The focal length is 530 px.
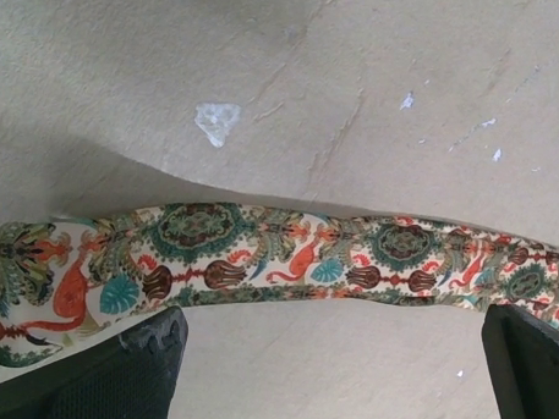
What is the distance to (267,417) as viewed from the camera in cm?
28.8

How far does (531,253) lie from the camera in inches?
11.93

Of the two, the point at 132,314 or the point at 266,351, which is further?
the point at 266,351

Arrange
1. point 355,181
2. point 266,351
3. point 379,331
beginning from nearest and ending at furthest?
point 355,181, point 266,351, point 379,331

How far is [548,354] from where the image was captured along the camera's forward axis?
0.10 m

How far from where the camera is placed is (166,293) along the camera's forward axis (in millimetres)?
205

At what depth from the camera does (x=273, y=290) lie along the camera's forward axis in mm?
233

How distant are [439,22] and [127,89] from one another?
0.420 ft

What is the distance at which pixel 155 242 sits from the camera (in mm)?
197

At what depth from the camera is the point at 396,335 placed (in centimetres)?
30.0

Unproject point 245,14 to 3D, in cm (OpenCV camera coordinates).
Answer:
(-1.1, -6.8, 18.9)

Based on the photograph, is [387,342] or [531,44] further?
[387,342]

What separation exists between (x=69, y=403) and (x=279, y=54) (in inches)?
5.59

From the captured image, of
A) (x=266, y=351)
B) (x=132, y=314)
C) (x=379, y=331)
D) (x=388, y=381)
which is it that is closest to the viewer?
(x=132, y=314)

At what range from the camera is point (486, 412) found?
389 millimetres

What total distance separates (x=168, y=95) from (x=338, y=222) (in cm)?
9.1

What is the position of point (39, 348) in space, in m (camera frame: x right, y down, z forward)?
(-0.072, 0.043, 0.175)

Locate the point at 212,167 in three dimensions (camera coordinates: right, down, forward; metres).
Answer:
(-0.025, -0.016, 0.210)

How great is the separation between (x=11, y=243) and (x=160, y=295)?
0.05m

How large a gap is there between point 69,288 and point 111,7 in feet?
0.29

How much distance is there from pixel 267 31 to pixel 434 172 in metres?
0.11

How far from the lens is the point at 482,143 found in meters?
0.26

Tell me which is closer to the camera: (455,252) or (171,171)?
(171,171)
